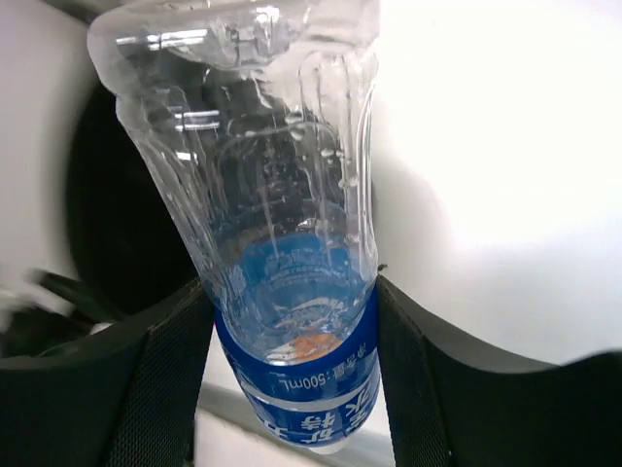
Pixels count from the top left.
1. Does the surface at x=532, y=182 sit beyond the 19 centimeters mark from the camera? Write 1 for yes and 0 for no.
1
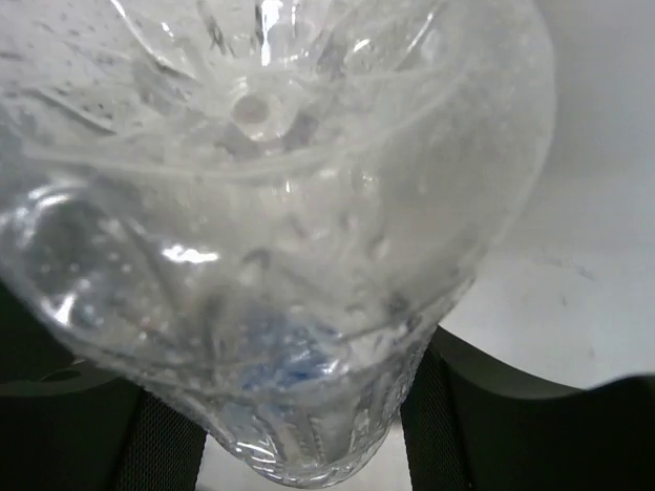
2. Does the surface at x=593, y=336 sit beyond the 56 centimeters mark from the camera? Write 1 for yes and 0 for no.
0
